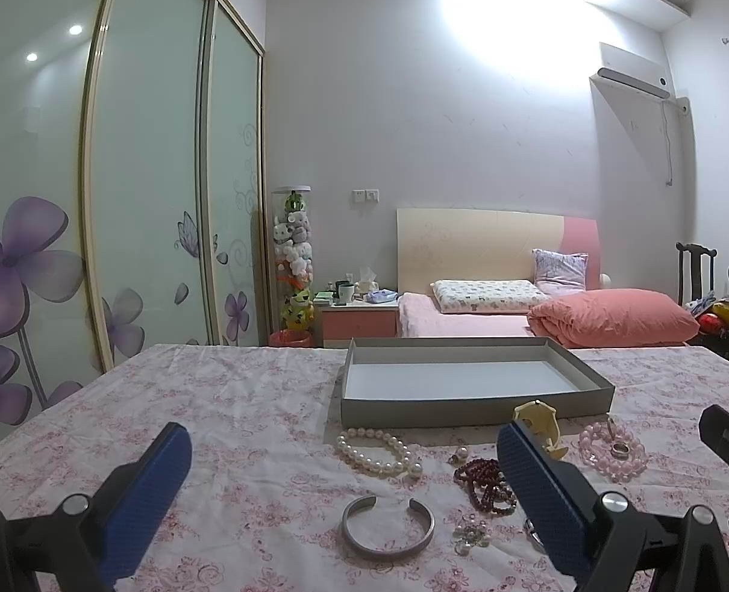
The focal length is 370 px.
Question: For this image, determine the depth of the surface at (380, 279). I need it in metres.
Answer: 2.422 metres.

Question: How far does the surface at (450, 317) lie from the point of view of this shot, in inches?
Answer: 73.9 inches.

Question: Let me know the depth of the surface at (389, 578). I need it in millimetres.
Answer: 180 millimetres.

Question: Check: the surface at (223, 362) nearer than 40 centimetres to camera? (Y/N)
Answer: N.

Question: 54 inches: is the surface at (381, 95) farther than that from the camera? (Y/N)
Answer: Y.

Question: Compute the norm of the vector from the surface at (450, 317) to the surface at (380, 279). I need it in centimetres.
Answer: 67.8 centimetres.

